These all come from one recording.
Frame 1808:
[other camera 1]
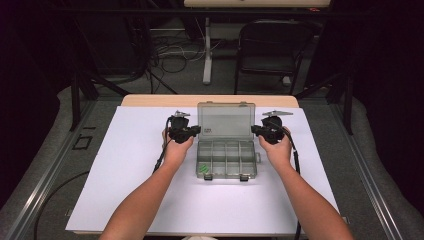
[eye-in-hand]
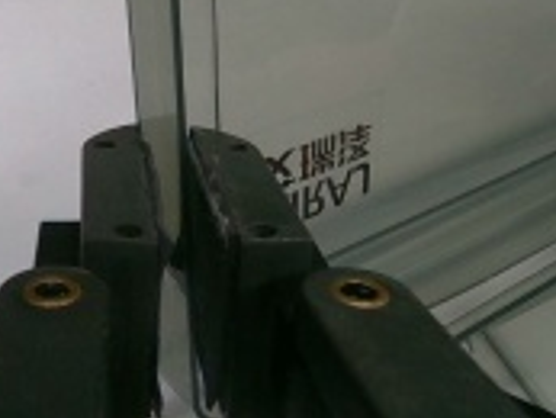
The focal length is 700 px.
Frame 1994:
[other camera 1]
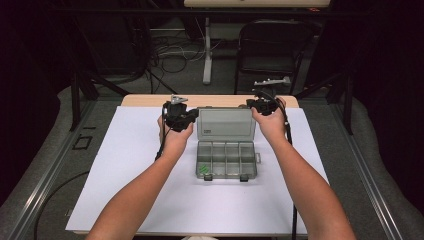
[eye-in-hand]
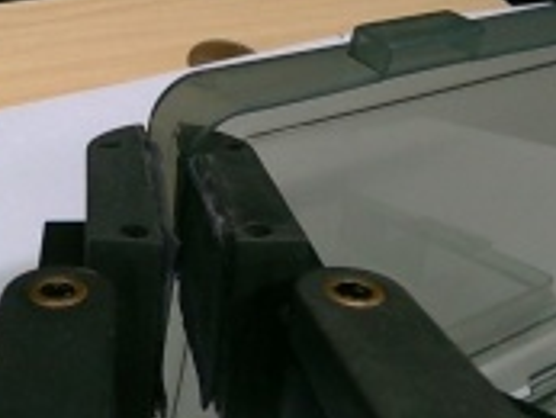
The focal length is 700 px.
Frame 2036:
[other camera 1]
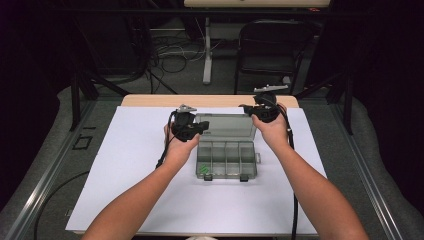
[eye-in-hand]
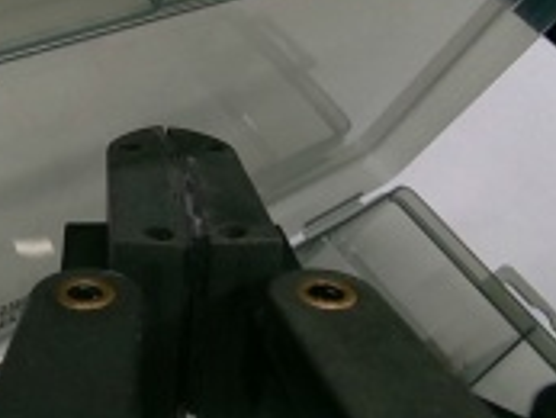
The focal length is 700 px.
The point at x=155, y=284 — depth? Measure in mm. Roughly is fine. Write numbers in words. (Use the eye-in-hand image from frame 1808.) eighty-one millimetres
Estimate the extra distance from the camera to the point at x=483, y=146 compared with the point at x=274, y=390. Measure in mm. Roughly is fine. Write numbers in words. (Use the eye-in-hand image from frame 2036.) two hundred ninety-nine millimetres
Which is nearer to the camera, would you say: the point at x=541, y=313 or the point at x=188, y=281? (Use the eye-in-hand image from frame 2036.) the point at x=188, y=281
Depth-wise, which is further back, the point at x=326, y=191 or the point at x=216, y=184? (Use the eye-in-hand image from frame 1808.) the point at x=326, y=191
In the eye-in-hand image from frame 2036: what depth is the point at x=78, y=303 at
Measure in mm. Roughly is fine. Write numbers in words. seventy millimetres
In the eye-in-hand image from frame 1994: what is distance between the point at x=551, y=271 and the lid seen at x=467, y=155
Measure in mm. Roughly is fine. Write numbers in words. sixty-seven millimetres
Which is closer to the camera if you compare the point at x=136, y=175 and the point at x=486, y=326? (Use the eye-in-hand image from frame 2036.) the point at x=136, y=175
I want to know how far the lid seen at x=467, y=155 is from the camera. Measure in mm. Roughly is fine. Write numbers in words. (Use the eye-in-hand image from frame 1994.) one hundred seventy-three millimetres
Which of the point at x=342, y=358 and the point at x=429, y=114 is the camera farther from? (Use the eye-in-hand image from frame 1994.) the point at x=429, y=114
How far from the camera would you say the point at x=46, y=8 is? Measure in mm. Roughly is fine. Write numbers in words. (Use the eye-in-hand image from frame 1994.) three hundred seventy-nine millimetres
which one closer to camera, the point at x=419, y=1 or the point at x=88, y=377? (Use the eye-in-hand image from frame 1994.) the point at x=88, y=377
